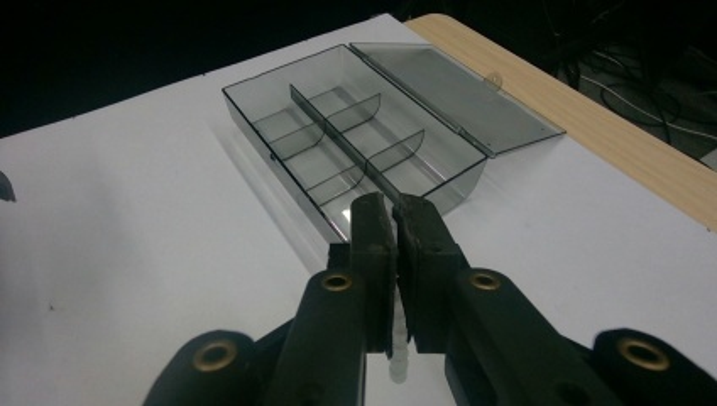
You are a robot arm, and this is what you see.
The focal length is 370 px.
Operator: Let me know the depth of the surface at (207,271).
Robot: 9.8 inches.
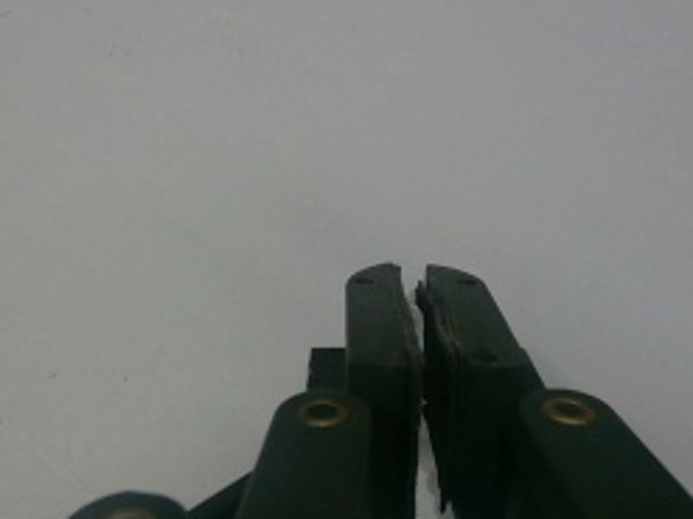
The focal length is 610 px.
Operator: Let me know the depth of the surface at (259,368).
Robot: 6.4 inches.
